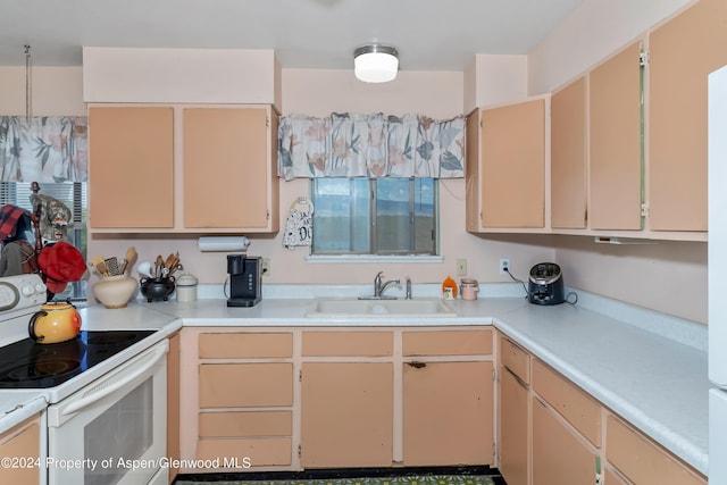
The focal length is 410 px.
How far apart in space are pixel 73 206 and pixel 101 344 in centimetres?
150

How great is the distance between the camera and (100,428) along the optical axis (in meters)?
1.44

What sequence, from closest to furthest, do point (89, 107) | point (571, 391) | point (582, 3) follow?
point (571, 391), point (582, 3), point (89, 107)

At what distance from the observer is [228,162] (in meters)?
2.40

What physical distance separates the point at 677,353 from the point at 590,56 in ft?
4.59

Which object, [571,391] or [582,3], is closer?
[571,391]

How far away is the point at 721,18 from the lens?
1097 mm

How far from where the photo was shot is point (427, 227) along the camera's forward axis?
2.81 metres

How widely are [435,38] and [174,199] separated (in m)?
1.77

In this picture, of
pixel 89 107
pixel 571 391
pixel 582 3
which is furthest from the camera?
pixel 89 107

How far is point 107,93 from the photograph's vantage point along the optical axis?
235 centimetres

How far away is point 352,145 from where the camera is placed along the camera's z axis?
2.62 meters

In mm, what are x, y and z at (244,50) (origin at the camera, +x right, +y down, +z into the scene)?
(-702, -1135, 2404)

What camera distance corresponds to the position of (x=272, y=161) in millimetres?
2465

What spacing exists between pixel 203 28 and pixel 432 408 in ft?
7.70

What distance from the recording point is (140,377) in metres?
1.68

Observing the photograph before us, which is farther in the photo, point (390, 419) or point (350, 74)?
point (350, 74)

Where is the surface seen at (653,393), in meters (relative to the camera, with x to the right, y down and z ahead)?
(0.82, 0.43, 1.15)

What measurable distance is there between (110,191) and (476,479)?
258 cm

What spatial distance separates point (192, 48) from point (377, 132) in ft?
3.93

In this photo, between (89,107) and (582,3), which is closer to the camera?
(582,3)

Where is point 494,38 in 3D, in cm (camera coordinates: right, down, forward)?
(74, -116, 231)

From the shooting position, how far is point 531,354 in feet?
5.65
